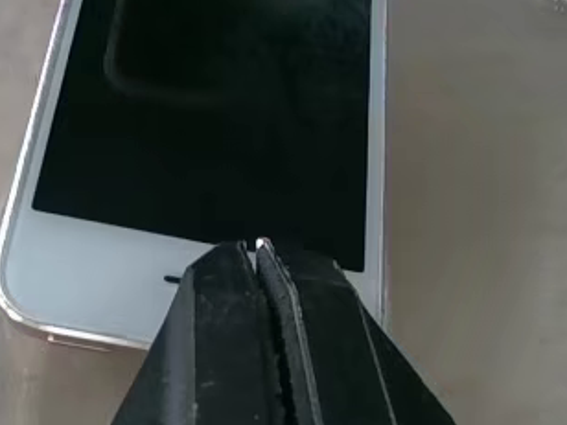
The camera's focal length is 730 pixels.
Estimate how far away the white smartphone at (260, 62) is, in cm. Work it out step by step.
Physical size ≈ 5.6 cm
Edges: (46, 61), (383, 63)
Size in the image = √((383 - 46)² + (63 - 61)²) = 337 px
Distance = focal length × physical size / size in the image = 730 × 5.6 / 337 = 12.1 cm
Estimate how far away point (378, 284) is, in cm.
11.1
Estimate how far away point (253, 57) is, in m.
0.118
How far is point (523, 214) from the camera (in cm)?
12.3
